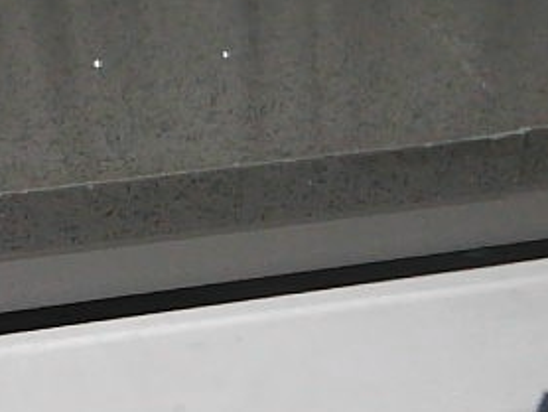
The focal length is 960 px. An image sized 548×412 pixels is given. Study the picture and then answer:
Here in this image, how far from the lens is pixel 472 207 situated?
1.944ft

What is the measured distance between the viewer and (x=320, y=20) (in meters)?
0.71

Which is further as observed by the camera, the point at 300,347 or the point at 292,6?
the point at 292,6

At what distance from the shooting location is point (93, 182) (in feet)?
1.70

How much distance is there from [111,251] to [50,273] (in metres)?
0.04

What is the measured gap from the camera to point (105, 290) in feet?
1.85

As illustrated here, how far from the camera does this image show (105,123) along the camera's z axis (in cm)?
57.5

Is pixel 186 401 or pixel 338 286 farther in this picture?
pixel 338 286

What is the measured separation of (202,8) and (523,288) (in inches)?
12.58

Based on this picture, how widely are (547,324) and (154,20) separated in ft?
1.16

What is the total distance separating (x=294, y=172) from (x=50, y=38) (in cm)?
25.0

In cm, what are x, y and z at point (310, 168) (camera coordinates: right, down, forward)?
(2.0, -2.1, 54.0)

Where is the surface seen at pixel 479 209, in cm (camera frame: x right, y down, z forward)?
(12.5, 0.3, 59.5)

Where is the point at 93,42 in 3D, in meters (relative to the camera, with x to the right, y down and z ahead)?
(-0.127, -0.115, 0.683)

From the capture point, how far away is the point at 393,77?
0.62 m

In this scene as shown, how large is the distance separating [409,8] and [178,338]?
0.32 m

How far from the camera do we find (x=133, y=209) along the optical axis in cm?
53.0

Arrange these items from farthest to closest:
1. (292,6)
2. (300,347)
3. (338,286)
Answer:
1. (292,6)
2. (338,286)
3. (300,347)

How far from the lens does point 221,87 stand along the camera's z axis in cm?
61.6

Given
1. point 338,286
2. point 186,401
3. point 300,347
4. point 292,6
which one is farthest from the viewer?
point 292,6

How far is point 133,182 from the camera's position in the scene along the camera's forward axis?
0.52 m

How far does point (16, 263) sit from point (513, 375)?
0.923ft

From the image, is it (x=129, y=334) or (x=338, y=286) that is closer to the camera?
(x=129, y=334)
